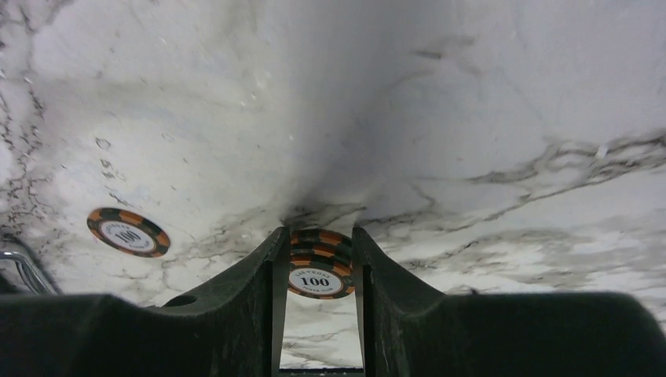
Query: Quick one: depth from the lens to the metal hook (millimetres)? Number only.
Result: 214
